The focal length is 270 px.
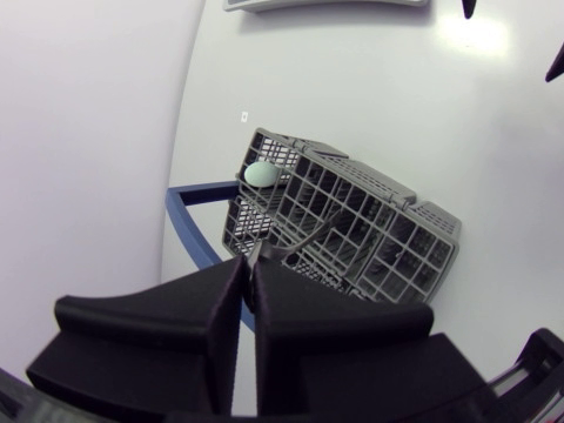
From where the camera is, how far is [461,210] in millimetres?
240

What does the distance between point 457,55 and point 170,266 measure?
0.79m

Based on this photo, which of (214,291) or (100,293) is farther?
(100,293)

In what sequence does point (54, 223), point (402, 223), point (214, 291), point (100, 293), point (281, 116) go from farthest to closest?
point (100, 293) → point (54, 223) → point (281, 116) → point (402, 223) → point (214, 291)

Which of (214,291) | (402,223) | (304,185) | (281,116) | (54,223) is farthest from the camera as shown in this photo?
(54,223)

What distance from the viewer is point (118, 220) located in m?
0.61

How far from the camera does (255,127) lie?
434mm

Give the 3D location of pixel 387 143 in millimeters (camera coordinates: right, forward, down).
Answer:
(126, 291, -77)

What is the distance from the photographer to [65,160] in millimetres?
453

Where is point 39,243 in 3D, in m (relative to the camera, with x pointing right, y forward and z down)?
(-0.598, 0.456, 0.097)

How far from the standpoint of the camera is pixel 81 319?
0.03 m

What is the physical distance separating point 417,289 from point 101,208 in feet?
2.25

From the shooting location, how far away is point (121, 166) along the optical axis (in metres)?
0.57

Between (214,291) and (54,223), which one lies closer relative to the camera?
(214,291)

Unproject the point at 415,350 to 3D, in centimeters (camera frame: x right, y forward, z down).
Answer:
(2.5, 4.0, 2.6)

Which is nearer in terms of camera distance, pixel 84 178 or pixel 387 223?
pixel 387 223

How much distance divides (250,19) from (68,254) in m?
0.71

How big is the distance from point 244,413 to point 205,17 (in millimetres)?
1014

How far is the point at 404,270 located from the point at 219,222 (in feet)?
1.35

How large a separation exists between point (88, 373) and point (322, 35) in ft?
1.37

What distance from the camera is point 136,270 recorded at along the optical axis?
0.71m

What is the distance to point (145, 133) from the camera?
582 mm

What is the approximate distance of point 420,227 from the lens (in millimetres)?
168
